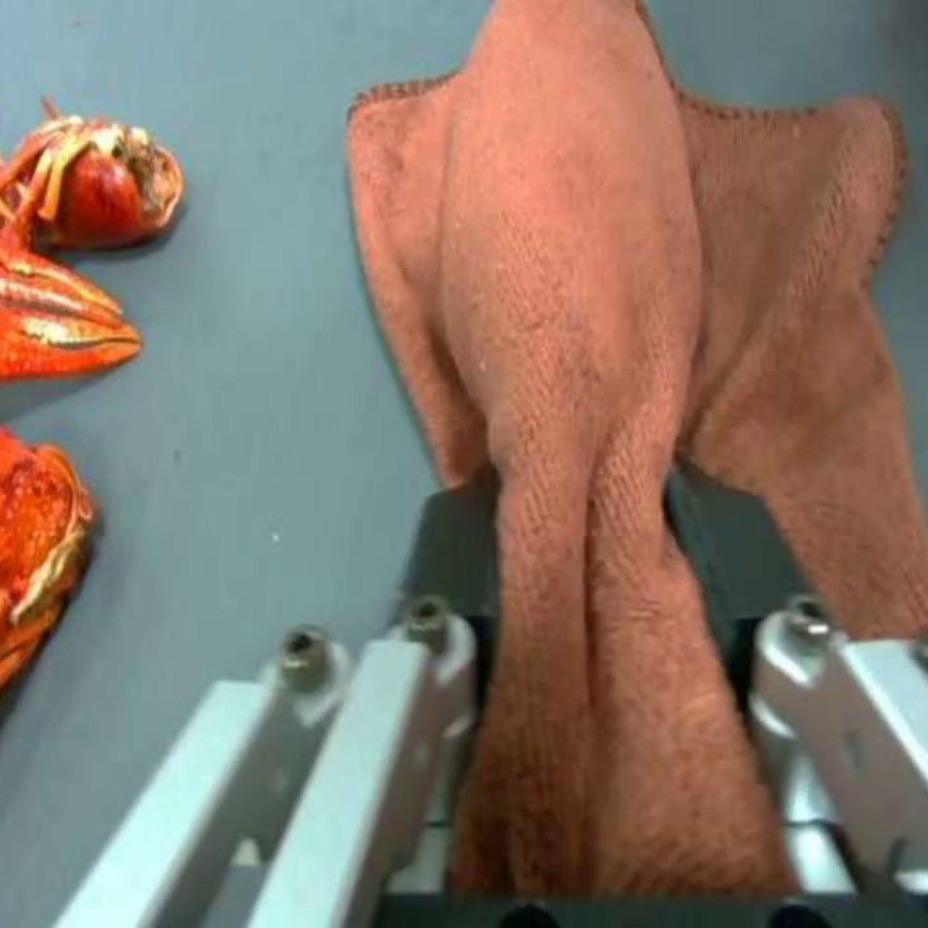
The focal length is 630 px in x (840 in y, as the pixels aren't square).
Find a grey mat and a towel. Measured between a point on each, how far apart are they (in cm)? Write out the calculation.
Grey mat: pixel (259, 411), depth: about 15.5 cm
Towel: pixel (583, 297), depth: about 11.2 cm
Difference in the image plane: about 7.7 cm
Depth difference = 15.5 - 11.2 = 4.3 cm
Total distance = sqrt(difference in the image plane^2 + depth difference^2) = sqrt(7.7^2 + 4.3^2) = 8.8 cm
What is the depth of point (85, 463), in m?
0.152
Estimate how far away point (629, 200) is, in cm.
12.6
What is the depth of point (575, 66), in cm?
13.7
